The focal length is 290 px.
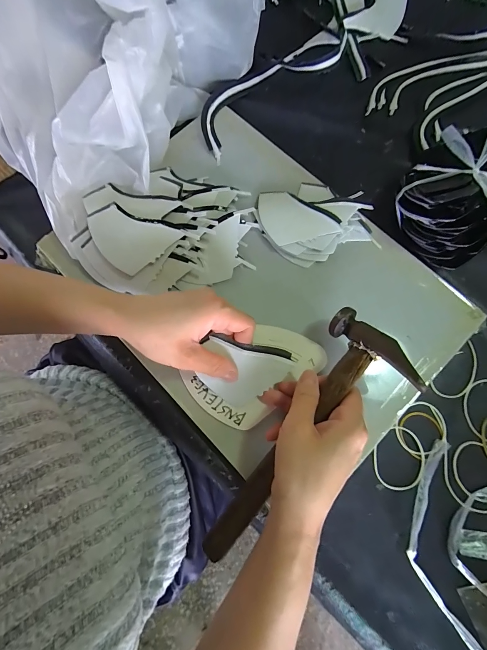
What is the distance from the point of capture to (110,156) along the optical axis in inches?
11.39

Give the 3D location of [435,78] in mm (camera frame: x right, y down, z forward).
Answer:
(258, -331, 390)

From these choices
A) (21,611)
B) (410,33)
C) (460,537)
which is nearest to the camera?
(21,611)

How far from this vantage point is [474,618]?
253 mm

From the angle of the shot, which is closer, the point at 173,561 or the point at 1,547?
the point at 1,547

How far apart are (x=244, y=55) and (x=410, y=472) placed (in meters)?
0.501

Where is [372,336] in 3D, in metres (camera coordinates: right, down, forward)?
(0.109, 0.010, 0.246)

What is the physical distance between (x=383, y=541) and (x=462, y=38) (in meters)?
0.620

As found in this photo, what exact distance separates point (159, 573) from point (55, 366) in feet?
0.875

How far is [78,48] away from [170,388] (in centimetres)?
33.4

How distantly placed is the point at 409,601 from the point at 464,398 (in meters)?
0.193

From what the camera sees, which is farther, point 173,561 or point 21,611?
point 173,561

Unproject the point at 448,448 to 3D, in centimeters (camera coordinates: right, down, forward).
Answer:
(20.1, 12.1, 28.6)

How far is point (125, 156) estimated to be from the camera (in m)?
0.296

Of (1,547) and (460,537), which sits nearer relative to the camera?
(1,547)

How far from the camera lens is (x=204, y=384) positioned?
0.939 feet

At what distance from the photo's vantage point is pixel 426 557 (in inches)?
10.45

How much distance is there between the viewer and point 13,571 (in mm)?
134

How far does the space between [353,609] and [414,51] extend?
0.658m

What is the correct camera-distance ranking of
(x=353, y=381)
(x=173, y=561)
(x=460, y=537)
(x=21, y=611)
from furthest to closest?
(x=173, y=561) > (x=460, y=537) > (x=353, y=381) > (x=21, y=611)

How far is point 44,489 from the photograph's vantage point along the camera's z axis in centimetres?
15.8

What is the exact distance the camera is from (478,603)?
25.5cm

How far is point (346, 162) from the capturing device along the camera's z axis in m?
0.366
